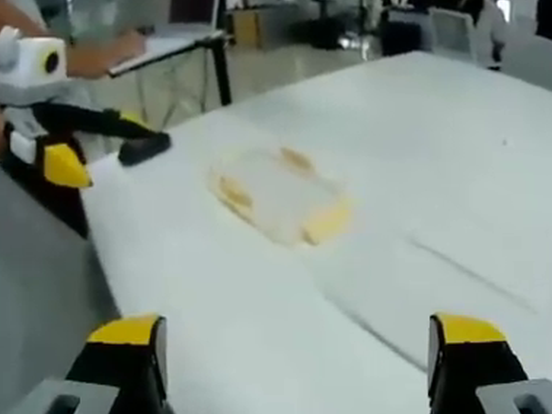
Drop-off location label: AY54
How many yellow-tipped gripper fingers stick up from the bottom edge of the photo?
Two fingers

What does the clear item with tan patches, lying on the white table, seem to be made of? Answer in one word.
Plastic

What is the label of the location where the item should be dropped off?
AY54

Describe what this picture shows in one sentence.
A slightly blurry view over a white tabletop shows a see-through item with yellowish-tan patches, black and yellow gripper fingers at the bottom edge, and another robot arm at the left.

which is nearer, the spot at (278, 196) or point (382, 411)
Point (382, 411)

